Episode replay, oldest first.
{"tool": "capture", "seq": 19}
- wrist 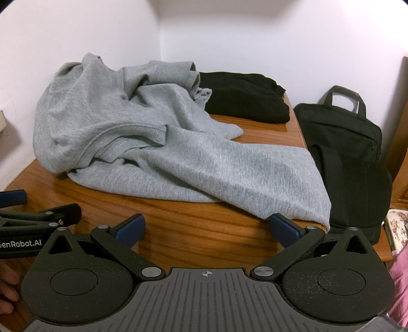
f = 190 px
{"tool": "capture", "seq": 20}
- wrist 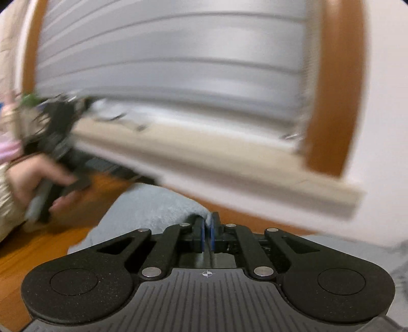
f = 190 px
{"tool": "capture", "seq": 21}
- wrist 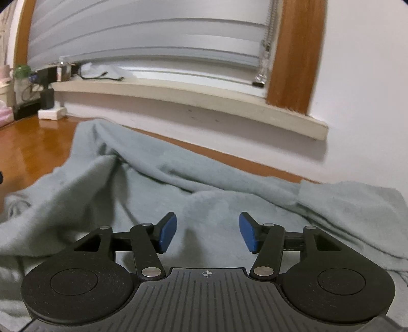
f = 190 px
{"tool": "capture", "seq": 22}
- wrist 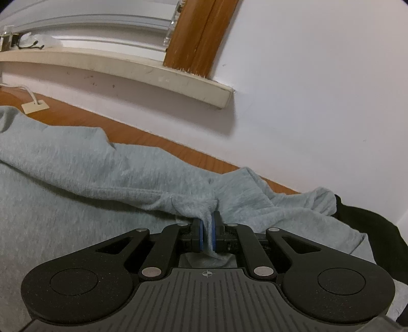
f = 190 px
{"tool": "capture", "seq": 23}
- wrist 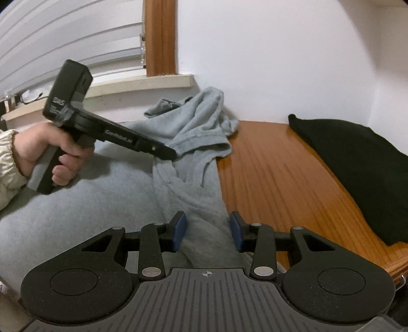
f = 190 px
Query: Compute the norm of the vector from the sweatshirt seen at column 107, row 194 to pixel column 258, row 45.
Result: 0.444 meters
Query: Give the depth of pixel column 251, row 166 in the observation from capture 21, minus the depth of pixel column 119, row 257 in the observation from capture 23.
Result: 0.275 meters
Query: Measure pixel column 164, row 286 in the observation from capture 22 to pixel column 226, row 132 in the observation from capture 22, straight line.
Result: 0.234 meters
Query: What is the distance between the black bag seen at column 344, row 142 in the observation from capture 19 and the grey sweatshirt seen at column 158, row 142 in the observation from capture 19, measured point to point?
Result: 0.473 meters
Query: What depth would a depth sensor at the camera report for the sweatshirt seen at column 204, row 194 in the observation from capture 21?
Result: 0.216 meters
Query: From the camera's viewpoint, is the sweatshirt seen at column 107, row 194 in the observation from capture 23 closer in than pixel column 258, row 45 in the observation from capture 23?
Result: yes
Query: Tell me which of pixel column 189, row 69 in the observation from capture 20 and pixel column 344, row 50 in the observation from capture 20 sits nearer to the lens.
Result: pixel column 344, row 50 in the observation from capture 20
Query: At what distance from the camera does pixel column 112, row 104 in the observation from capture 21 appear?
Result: 0.430 meters
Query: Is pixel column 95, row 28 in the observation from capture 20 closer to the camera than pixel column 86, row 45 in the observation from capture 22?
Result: no
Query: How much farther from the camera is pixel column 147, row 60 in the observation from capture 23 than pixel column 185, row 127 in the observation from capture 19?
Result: 0.169 meters
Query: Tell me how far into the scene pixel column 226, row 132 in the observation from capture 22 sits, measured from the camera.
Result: 0.261 meters
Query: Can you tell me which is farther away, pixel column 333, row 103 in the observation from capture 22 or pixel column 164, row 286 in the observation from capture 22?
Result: pixel column 333, row 103 in the observation from capture 22
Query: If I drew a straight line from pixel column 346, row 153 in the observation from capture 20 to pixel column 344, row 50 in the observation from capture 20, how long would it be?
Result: 0.174 meters
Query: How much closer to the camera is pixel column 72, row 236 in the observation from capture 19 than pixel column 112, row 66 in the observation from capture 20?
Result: 0.412 meters
